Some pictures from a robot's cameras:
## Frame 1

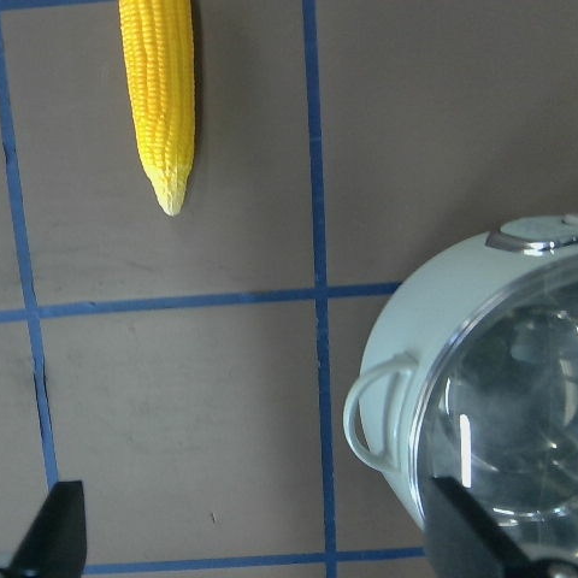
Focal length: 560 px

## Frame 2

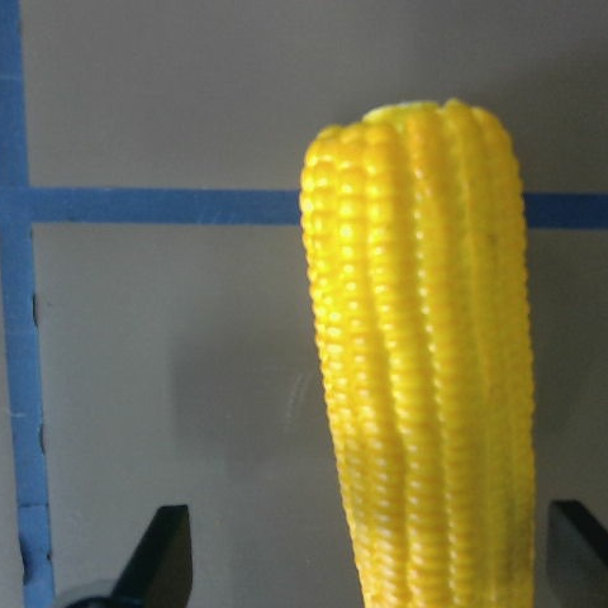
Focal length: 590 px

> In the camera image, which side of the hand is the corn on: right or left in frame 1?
left
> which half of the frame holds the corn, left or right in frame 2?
right
